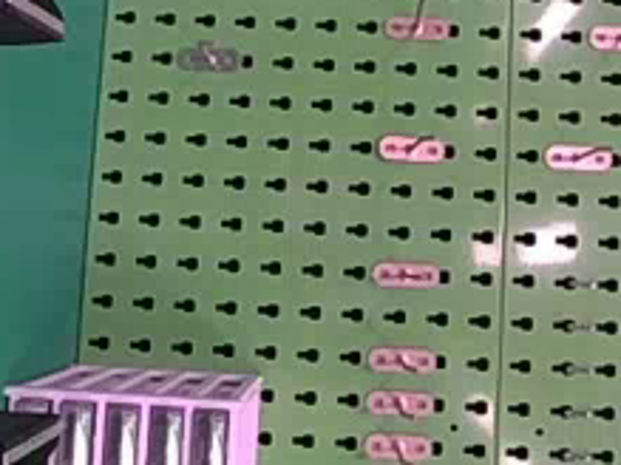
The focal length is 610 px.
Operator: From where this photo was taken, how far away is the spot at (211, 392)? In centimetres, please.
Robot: 61.0 cm
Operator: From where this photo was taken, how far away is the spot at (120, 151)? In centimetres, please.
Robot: 74.1 cm
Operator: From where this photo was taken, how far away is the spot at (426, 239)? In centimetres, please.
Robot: 71.7 cm
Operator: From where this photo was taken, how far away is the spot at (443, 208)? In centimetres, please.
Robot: 71.8 cm
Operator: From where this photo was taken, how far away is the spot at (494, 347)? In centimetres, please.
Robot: 70.5 cm
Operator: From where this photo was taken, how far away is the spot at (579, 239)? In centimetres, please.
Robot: 70.7 cm
